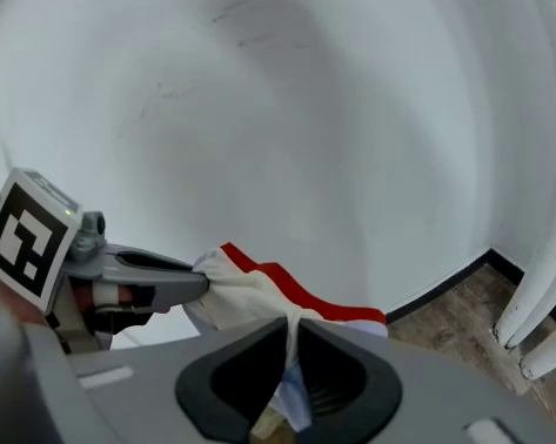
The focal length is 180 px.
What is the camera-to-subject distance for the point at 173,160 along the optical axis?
323mm

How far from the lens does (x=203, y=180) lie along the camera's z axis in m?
0.340

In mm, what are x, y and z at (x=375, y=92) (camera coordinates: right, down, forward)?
(188, -265, 285)

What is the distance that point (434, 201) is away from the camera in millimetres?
380

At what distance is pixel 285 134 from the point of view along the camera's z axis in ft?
1.041

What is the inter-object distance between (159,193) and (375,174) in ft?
1.524

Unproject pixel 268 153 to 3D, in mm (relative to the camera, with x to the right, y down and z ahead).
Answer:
(-19, -130, 329)

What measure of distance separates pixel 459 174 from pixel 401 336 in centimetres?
59.3

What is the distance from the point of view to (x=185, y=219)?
36.9 cm

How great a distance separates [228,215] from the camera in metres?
0.373

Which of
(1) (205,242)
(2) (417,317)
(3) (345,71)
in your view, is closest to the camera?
(3) (345,71)

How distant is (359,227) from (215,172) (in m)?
0.341

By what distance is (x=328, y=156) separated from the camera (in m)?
0.336

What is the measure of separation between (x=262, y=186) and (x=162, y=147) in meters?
0.214

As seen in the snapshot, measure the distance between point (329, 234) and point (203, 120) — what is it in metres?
0.354

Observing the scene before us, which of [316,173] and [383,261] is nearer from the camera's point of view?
[316,173]

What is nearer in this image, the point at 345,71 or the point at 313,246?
the point at 345,71

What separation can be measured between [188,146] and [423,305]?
3.003ft

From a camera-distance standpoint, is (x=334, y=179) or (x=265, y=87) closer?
(x=265, y=87)

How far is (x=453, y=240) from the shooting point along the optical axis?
1.410 ft

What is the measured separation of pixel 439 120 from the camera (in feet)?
0.971

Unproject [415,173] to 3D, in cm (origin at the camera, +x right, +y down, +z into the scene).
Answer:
(32.6, -12.3, 35.2)

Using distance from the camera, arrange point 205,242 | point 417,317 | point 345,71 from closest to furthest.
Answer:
point 345,71 < point 205,242 < point 417,317
